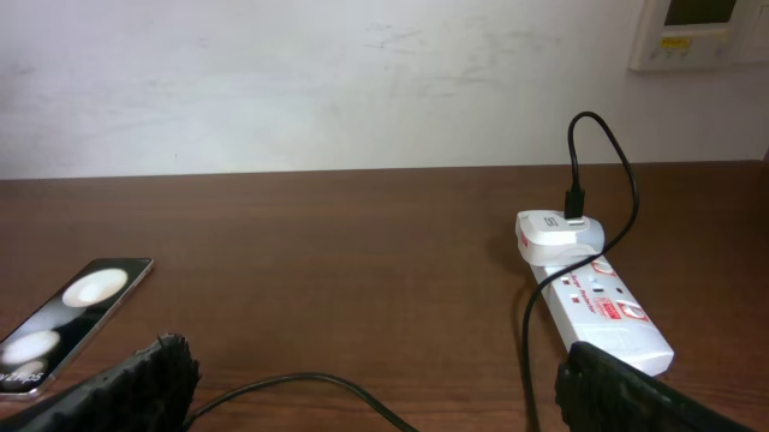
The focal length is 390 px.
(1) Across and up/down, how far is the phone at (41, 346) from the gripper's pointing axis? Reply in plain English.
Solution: The in-plane displacement from the gripper axis to the phone at (41, 346) amounts to 11.1 in to the left and 6.3 in down.
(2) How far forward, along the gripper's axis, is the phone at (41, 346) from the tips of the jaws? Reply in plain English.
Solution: Counting only the direction the gripper points, the phone at (41, 346) is ahead of the jaw tips by 6.8 in.
